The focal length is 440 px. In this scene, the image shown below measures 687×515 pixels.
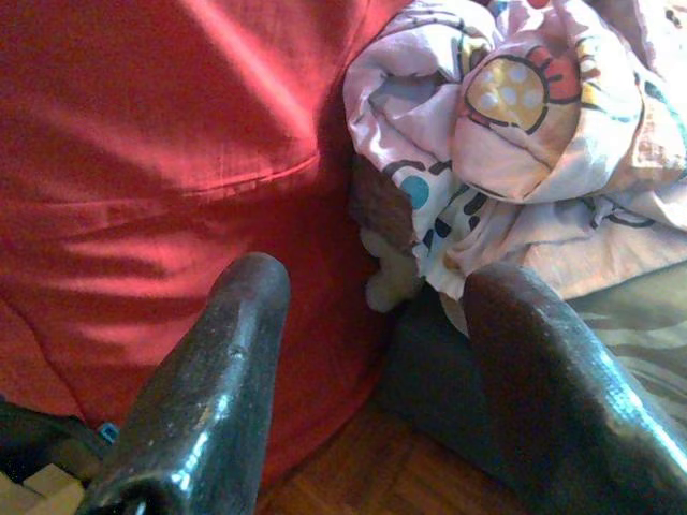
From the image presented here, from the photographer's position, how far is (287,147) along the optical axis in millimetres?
297

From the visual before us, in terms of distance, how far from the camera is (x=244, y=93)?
0.235 meters

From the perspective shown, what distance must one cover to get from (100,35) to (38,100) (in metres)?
0.036

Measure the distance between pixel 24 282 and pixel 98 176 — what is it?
7.5 cm

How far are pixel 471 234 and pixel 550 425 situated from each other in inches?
11.27

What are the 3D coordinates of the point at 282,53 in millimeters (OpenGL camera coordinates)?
(-36, 122, -253)

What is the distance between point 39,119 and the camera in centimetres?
17.5

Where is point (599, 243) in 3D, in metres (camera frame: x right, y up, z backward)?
(0.192, 0.012, -0.318)

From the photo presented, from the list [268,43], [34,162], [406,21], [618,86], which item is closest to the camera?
[34,162]

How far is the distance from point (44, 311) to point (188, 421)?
245 millimetres

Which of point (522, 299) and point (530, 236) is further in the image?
point (530, 236)

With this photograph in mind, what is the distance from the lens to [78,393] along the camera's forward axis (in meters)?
0.304

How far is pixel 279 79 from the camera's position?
0.259 metres

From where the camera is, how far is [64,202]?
20.7 cm

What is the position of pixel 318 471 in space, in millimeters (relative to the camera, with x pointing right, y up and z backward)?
(-34, -286, -575)

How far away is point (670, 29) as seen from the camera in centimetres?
33.9

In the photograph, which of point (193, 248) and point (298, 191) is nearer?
point (193, 248)

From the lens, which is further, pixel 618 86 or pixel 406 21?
pixel 406 21

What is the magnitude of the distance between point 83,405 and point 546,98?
40.3cm

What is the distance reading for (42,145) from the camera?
0.183 m

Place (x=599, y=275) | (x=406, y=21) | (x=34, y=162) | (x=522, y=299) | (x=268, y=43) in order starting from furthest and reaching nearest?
(x=406, y=21), (x=599, y=275), (x=268, y=43), (x=34, y=162), (x=522, y=299)

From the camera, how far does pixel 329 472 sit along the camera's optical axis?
57.6 cm

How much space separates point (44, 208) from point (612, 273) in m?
0.364
